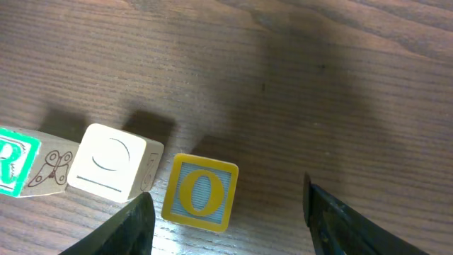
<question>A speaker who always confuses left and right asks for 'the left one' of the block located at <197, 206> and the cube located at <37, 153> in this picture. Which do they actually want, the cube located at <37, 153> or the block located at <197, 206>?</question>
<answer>The block</answer>
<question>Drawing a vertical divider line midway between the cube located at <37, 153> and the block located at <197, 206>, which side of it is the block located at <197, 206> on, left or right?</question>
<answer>Right</answer>
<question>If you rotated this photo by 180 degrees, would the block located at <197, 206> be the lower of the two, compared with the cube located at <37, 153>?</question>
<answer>No</answer>
